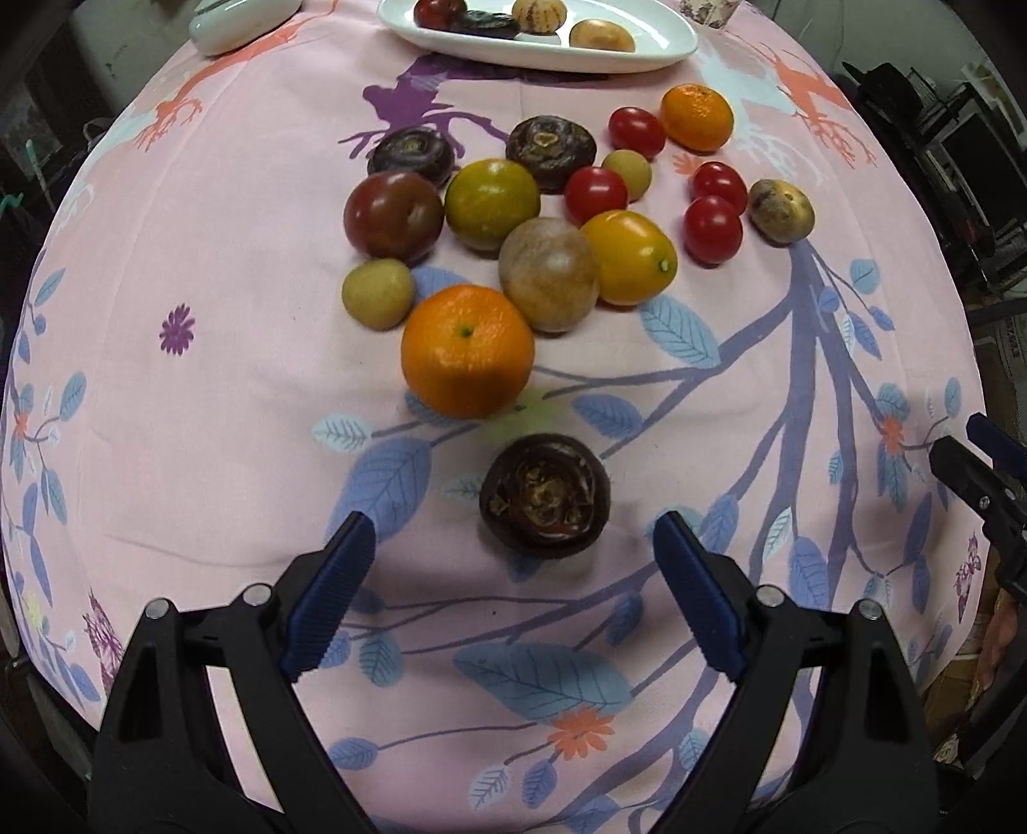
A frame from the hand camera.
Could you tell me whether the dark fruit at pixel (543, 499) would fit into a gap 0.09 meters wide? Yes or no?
Yes.
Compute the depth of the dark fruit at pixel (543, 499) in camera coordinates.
0.122 meters.
